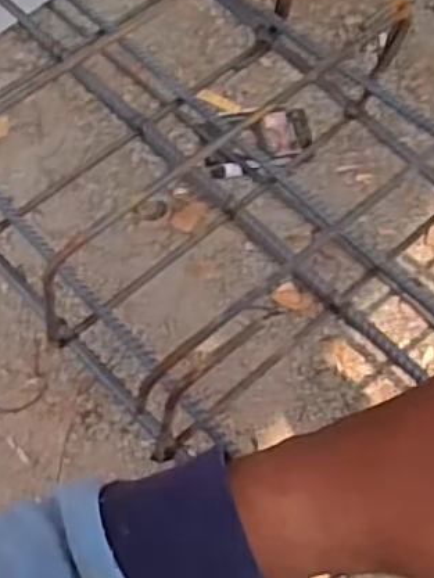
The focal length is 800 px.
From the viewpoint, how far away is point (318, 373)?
30.62 inches

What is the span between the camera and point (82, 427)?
0.751 meters

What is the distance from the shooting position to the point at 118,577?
9.33 inches

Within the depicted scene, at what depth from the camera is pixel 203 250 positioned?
84.5 centimetres

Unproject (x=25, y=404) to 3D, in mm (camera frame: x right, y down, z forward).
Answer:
(-185, 112, 751)

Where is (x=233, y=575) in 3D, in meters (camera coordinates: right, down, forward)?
(0.005, 0.086, 0.239)

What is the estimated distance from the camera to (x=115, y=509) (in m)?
0.247

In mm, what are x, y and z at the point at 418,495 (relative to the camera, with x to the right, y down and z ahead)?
(57, 59, 236)

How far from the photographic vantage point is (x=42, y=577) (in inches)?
9.35

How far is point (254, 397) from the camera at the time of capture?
29.72 inches

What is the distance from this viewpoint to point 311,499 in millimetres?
243

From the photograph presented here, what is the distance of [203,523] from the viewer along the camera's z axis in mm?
240
